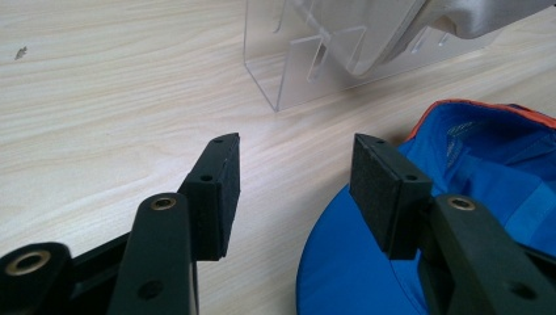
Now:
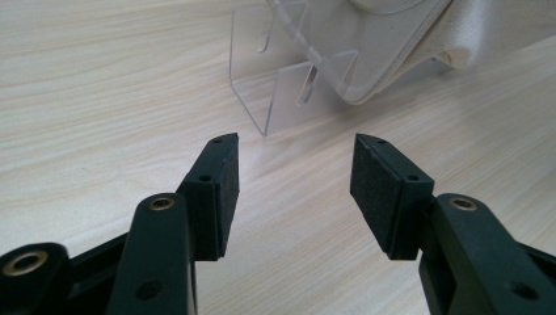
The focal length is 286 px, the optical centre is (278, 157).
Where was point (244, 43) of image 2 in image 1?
[258, 22]
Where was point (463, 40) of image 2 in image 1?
[464, 1]
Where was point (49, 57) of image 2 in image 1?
[77, 36]
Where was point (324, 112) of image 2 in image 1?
[334, 90]
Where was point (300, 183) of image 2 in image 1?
[309, 154]
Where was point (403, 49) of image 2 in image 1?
[407, 14]
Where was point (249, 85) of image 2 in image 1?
[262, 65]
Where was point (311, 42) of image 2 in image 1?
[322, 23]
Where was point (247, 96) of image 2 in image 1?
[259, 74]
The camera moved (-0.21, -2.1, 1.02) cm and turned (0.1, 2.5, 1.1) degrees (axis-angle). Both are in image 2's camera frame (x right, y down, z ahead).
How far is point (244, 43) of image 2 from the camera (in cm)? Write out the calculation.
Match in image 1: (258, 22)
Lens distortion: small
Corrected for the turn = (258, 22) rotated by (-0.1, -2.5, -1.1) degrees = (243, 23)
Parallax in y = 23 - 43 = -20 px
Pixels from centre = 23 - 157 = -134 px
Depth = (focal length · move down - pixels from centre · move ahead) / parallax = (286 · (-2.1) - (-134) · 1.02) / (-20) = (-600.6 - (-136.68)) / (-20) = -463.92 / (-20) = 23.2 cm
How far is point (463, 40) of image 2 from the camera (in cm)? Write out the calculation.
Match in image 1: (464, 1)
Lens distortion: small
Corrected for the turn = (464, 1) rotated by (-0.1, -2.5, -1.1) degrees = (444, 2)
Parallax in y = 2 - 40 = -38 px
Pixels from centre = 2 - 157 = -155 px
Depth = (focal length · move down - pixels from centre · move ahead) / parallax = (286 · (-2.1) - (-155) · 1.02) / (-38) = (-600.6 - (-158.1)) / (-38) = -442.5 / (-38) = 11.6 cm
